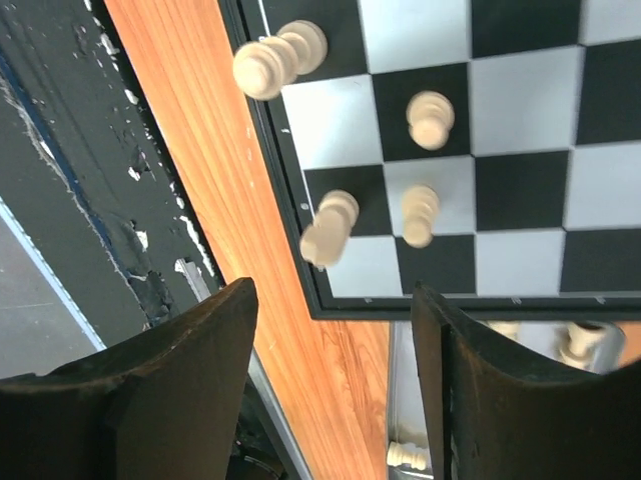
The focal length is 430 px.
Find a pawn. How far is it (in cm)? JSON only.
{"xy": [283, 57], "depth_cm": 12.4}
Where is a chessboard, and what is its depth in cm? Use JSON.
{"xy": [599, 172], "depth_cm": 16.1}
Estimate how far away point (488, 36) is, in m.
0.143
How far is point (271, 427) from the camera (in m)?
0.336
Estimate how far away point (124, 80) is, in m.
0.203
